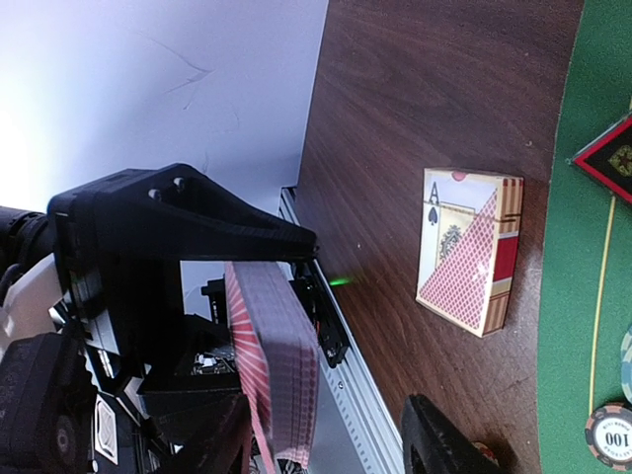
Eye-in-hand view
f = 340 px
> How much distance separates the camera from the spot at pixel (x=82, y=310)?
10.8 centimetres from the camera.
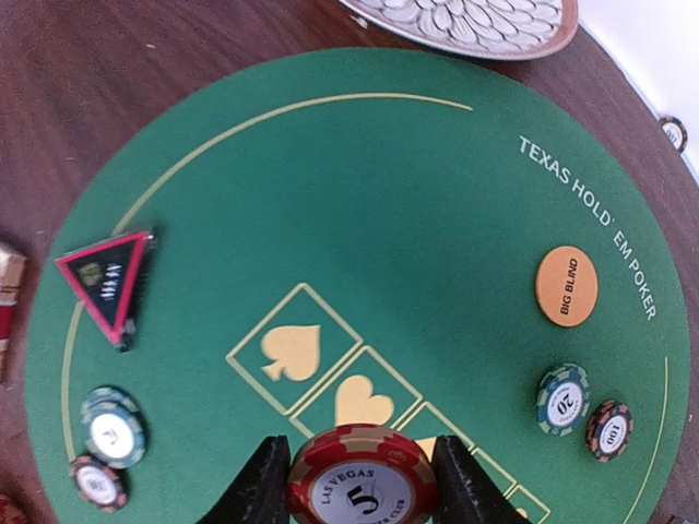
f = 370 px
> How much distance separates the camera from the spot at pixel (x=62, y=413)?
15.9 centimetres from the camera.
